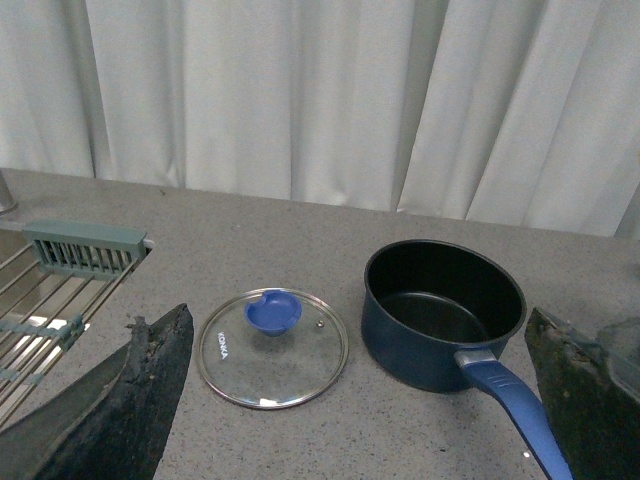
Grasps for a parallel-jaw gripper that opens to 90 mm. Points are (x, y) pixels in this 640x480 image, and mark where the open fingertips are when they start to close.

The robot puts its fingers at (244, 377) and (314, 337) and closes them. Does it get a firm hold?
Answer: No

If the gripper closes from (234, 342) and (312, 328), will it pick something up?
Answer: Yes

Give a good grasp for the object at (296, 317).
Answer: [[235, 331], [309, 329]]

